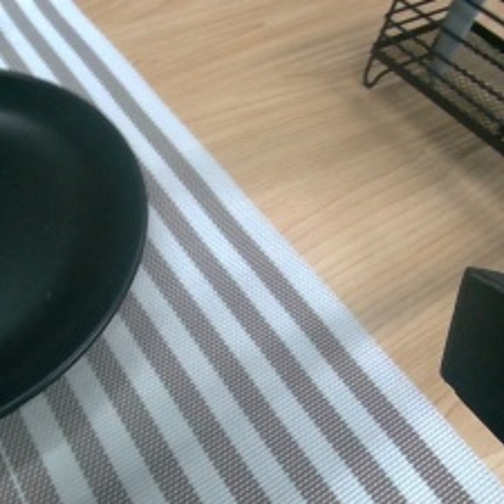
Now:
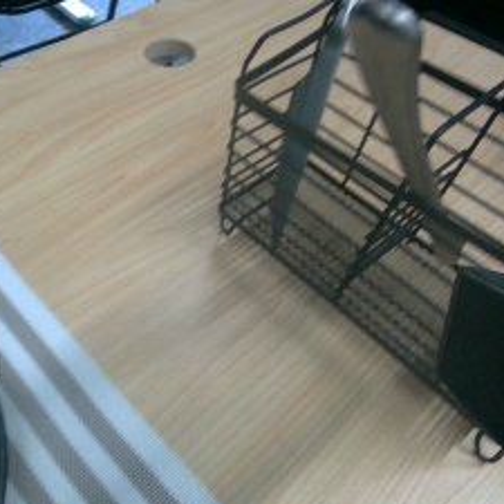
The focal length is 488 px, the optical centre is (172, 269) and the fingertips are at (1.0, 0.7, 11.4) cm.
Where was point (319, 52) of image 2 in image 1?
out of view
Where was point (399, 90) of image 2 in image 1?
out of view
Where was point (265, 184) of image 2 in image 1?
[429, 34]
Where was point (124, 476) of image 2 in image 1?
[252, 270]
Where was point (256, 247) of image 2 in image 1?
[402, 100]
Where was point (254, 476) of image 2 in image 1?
[387, 295]
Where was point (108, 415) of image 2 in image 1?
[238, 218]
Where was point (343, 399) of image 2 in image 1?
[487, 247]
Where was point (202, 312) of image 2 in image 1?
[340, 149]
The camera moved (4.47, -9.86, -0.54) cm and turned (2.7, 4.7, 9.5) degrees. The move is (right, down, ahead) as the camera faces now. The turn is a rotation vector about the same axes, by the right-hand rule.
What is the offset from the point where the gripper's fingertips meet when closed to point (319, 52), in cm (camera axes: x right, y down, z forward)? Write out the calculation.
Match in image 1: out of view, so can't triangulate
Depth ≈ 26.6 cm
Right of the camera = (x - centre x) · depth / focal length = (319 - 172) · 26.6 / 488 = 8.0 cm
Down from the camera = (y - centre y) · depth / focal length = (52 - 269) · 26.6 / 488 = -11.8 cm
Offset = (right, down, depth) - fingertips = (8.0, -11.8, 26.6) - (1.0, 0.7, 11.4) = (7.0, -12.5, 15.2) cm
Would the fingertips close on that exact spot? no
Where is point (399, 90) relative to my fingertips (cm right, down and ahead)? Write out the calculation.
Match in image 1: out of view, so can't triangulate
Depth ≈ 15.8 cm
Right of the camera = (x - centre x) · depth / focal length = (399 - 172) · 15.8 / 488 = 7.3 cm
Down from the camera = (y - centre y) · depth / focal length = (90 - 269) · 15.8 / 488 = -5.8 cm
Offset = (right, down, depth) - fingertips = (7.3, -5.8, 15.8) - (1.0, 0.7, 11.4) = (6.3, -6.5, 4.4) cm
Would the fingertips close on that exact spot? no
